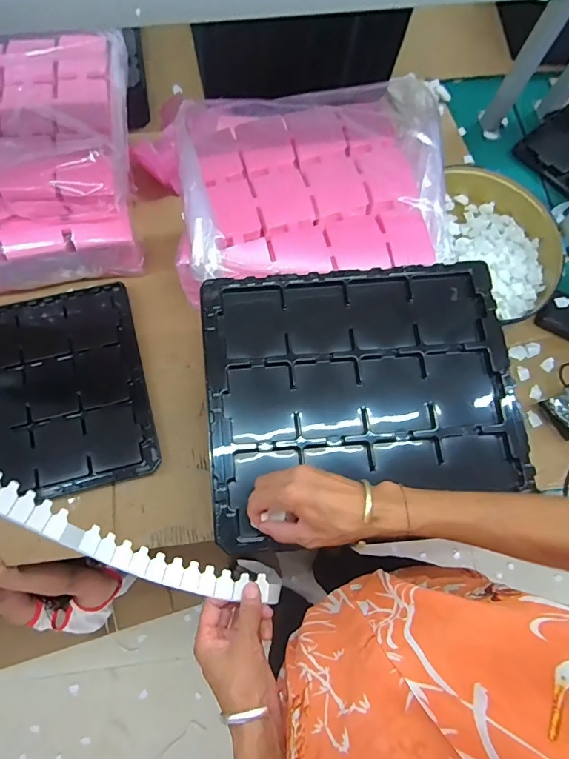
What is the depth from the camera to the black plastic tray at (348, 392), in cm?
51.4
